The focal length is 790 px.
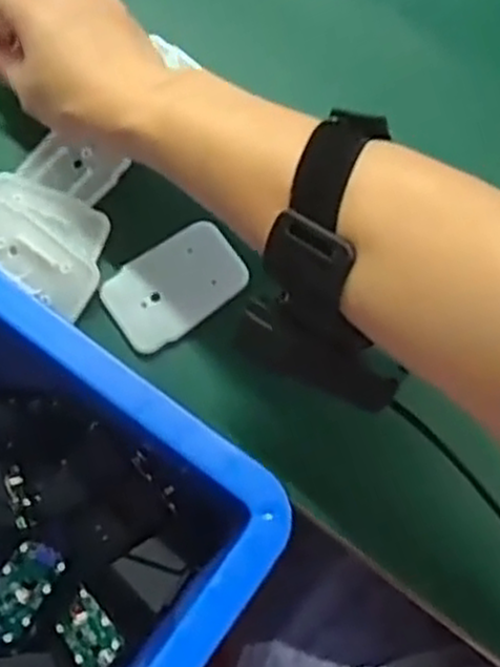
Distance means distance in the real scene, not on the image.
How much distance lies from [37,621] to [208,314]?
0.212 m

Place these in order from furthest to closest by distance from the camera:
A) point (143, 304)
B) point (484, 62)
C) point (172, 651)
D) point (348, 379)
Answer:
point (484, 62) > point (143, 304) > point (172, 651) > point (348, 379)

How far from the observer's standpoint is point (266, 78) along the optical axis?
0.475 meters

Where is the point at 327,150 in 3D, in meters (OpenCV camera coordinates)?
(0.028, -0.069, 0.295)

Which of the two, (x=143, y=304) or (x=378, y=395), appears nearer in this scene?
(x=378, y=395)

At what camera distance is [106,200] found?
1.329ft

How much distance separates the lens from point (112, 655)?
1.462 ft

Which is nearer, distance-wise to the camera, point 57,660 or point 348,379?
point 348,379

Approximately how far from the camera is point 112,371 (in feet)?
1.277

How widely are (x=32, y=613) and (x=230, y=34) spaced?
0.359 m

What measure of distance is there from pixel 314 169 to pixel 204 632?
210mm

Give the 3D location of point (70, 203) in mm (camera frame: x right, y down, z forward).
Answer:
(-92, -67, 398)

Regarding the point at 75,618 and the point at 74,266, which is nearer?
the point at 74,266

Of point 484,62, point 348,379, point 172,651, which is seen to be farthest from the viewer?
point 484,62

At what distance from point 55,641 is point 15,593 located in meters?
0.039

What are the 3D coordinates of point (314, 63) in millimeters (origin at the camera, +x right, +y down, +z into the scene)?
(38, -163, 471)

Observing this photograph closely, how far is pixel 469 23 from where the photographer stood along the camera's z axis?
45.2cm

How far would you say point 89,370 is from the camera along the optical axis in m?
0.388

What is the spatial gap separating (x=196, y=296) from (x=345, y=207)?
13.2cm

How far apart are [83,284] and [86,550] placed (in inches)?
6.96

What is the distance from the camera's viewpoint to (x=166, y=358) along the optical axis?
0.396 meters

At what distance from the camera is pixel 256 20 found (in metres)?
0.465

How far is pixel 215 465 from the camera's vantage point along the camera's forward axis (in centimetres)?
37.7
